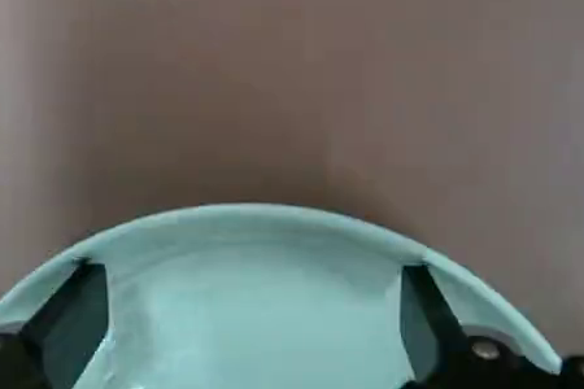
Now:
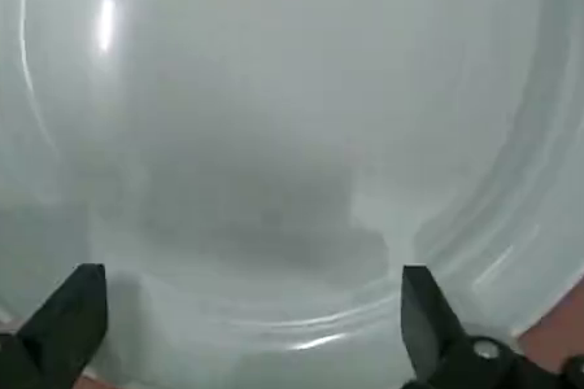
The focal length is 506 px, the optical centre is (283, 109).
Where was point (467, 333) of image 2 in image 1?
on the gripper
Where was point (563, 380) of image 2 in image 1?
on the gripper
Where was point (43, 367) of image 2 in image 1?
on the gripper
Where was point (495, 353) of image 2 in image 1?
on the gripper
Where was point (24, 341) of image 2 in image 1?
on the gripper
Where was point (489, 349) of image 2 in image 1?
on the gripper
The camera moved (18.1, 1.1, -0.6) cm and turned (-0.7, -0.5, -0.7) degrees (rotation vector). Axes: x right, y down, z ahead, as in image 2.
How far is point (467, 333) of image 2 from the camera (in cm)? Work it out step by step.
Same point in image 1: it moves with the camera, so can't triangulate
Depth by eye ≈ 10.6 cm
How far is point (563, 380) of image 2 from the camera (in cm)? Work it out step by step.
Same point in image 1: it moves with the camera, so can't triangulate
Depth by eye ≈ 9.2 cm
